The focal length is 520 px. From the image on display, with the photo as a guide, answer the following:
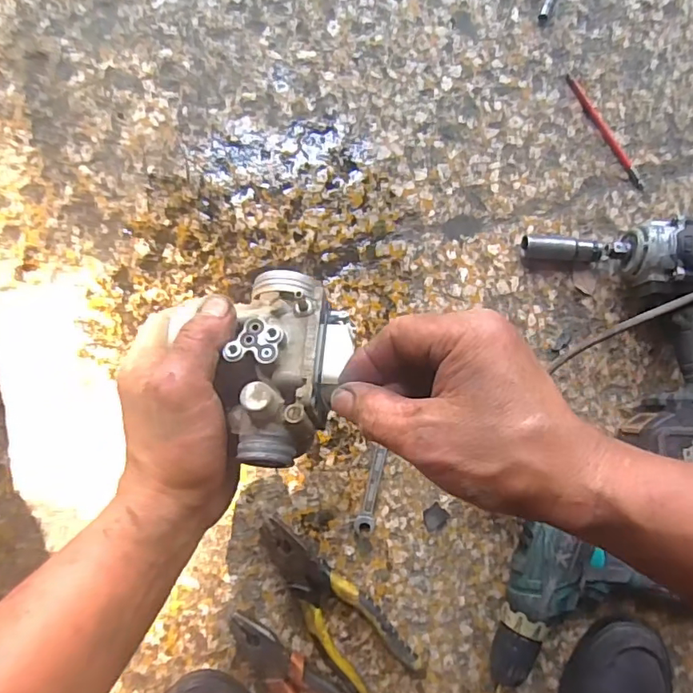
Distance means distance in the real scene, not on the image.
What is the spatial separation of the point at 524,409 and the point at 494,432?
1.6 cm

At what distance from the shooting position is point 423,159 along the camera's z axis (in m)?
0.538

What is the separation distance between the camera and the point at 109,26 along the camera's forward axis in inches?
21.58

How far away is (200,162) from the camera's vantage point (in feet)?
1.761

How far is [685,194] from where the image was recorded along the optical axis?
53.3 cm

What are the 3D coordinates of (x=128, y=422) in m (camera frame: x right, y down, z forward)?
(-0.110, 0.039, 0.277)

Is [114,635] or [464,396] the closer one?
[464,396]

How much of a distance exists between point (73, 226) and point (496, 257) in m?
0.416

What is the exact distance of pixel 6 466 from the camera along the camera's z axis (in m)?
0.511

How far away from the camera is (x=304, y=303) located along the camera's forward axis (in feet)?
0.964

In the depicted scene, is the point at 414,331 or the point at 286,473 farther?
the point at 286,473

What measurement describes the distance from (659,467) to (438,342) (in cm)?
10.3

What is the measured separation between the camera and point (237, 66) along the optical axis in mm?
547

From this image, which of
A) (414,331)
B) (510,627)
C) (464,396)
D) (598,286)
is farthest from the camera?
(598,286)

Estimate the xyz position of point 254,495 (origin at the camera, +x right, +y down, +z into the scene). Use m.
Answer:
(-0.085, 0.143, 0.504)

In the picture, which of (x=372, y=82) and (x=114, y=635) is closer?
(x=114, y=635)

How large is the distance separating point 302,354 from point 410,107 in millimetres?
372

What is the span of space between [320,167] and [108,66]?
0.230 m

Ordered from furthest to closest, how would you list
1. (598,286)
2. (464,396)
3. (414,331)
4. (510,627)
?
1. (598,286)
2. (510,627)
3. (414,331)
4. (464,396)

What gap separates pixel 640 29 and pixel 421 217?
0.322m

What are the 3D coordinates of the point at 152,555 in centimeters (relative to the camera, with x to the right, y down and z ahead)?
(-9.3, 10.3, 26.2)

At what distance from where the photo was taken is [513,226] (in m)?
0.531

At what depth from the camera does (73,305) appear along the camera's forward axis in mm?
522
